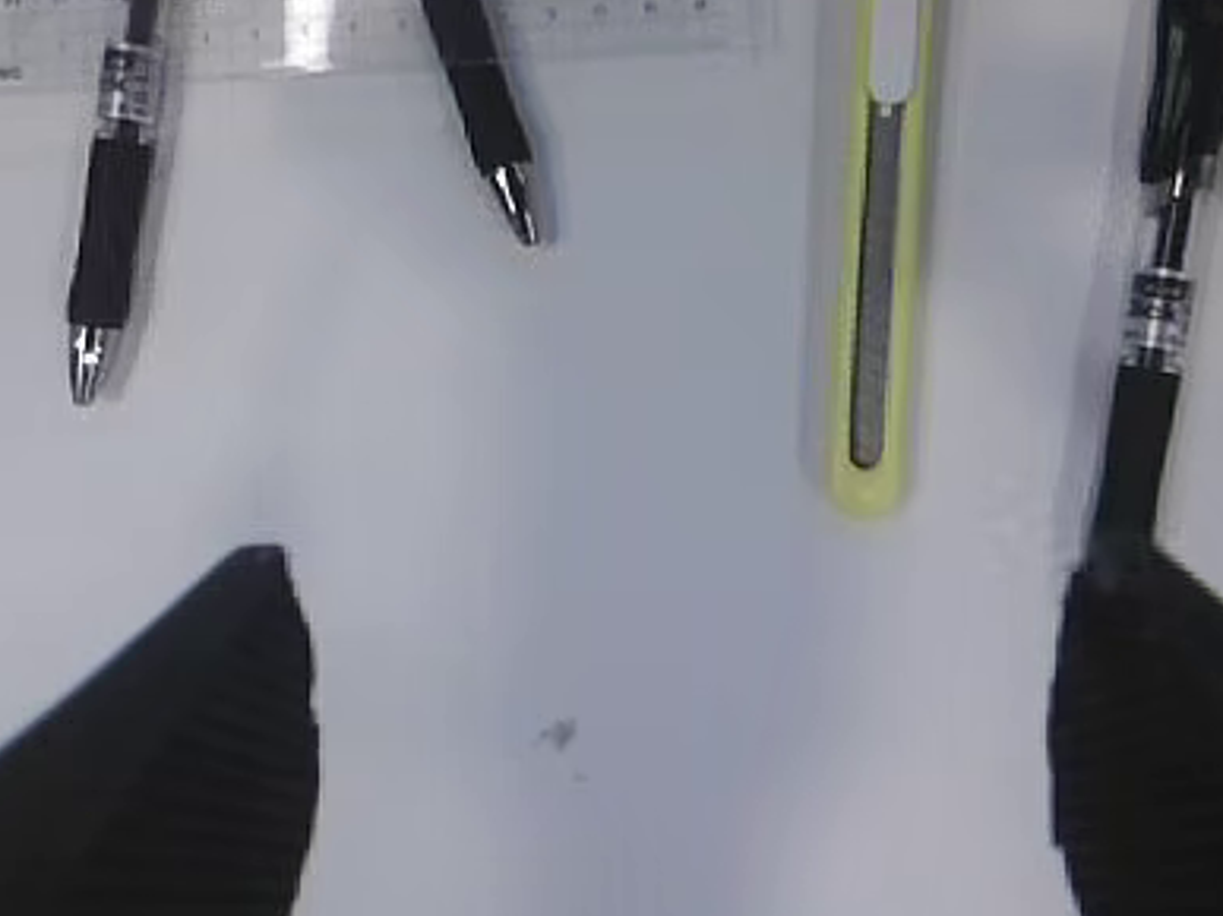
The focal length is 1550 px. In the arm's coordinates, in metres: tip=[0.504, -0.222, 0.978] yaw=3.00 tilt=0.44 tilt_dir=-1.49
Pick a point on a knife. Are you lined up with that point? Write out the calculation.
Knife: at (886, 194)
Where the gripper would land: (748, 385)
Offset right in the picture ≈ 0.027 m
Offset up in the picture ≈ 0.037 m
Picture right, in the arm's axes = (cos(yaw), sin(yaw)) = (cos(3.00), sin(3.00)) = (-0.990, 0.141)
Picture up, in the arm's axes = (-sin(yaw), cos(yaw)) = (-0.141, -0.990)
Move = offset right * picture right + offset up * picture up = 0.027 * (-0.990, 0.141) + 0.037 * (-0.141, -0.990) = (-0.032, -0.033) m
Target = tip + move = (0.504, -0.222) + (-0.032, -0.033) = (0.472, -0.255) m
Length of the move = sqrt((-0.032)^2 + (-0.033)^2) = 0.046 m
Lined up (within 0.02 m)? 0.046 >= 0.02, so no
